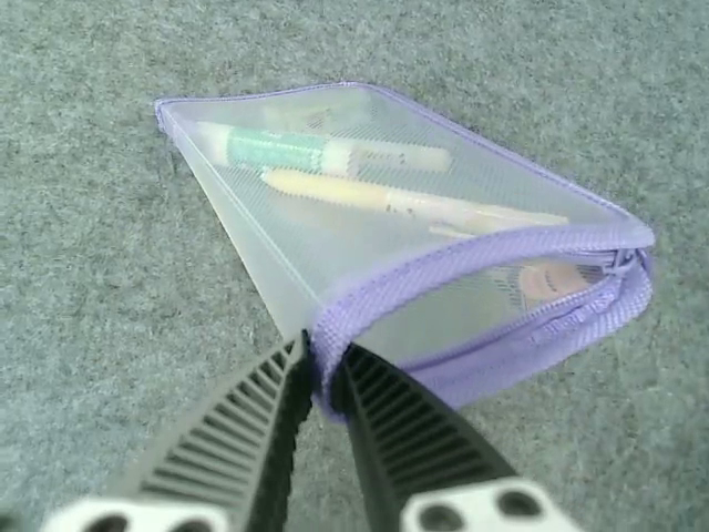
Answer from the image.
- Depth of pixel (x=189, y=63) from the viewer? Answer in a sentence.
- It's 0.287 m away.
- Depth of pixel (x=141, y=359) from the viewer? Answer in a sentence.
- It's 0.263 m away.
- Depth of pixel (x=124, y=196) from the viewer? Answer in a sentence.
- It's 0.271 m away.
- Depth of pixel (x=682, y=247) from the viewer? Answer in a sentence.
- It's 0.343 m away.
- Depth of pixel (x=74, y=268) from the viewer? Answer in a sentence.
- It's 0.261 m away.
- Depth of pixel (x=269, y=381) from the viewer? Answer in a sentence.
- It's 0.107 m away.
